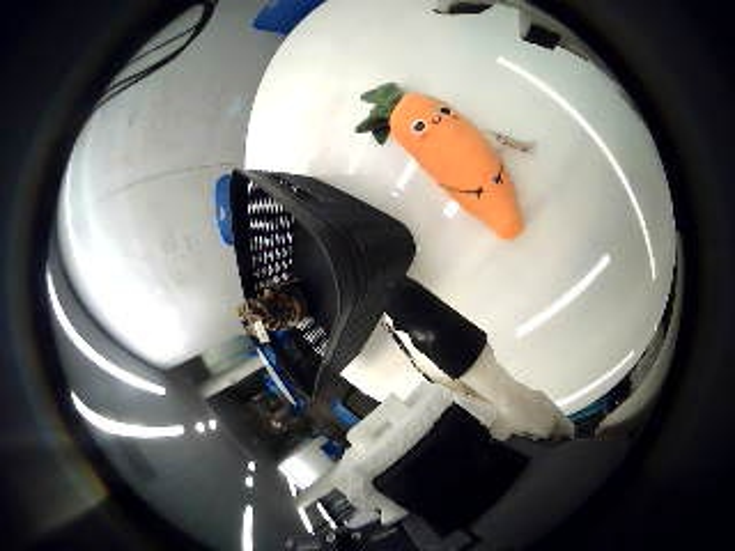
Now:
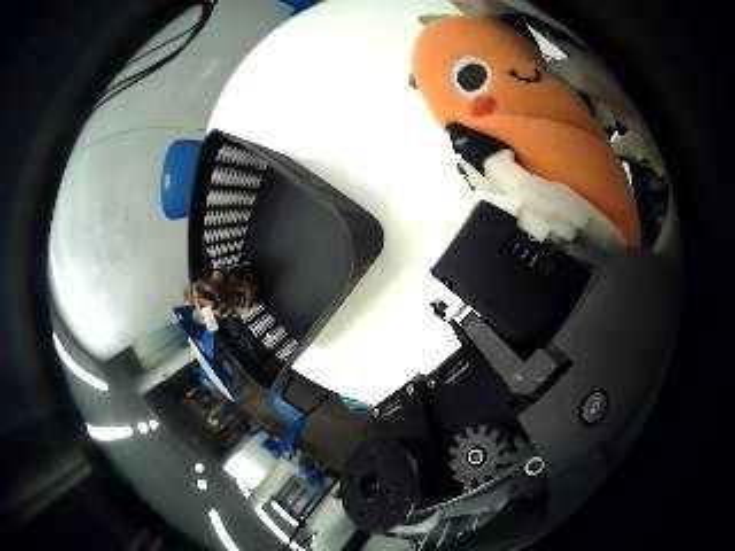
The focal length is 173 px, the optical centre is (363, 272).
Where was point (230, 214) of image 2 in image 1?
[273, 238]
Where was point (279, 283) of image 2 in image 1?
[324, 298]
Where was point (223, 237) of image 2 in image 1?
[271, 258]
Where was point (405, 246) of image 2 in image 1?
[438, 251]
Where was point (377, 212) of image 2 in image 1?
[403, 217]
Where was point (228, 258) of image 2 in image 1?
[278, 276]
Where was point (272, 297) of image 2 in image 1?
[324, 311]
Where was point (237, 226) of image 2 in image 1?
[282, 248]
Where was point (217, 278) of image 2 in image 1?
[267, 296]
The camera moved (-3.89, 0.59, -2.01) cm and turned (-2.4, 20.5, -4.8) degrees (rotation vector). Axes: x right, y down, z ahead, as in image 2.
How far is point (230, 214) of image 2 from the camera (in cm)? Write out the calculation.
Same point in image 1: (273, 238)
Lens distortion: too large to triangulate
Depth by eye ~ 27.4 cm
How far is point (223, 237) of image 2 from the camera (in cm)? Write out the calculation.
Same point in image 1: (271, 258)
Lens distortion: too large to triangulate
Depth by eye ~ 29.5 cm
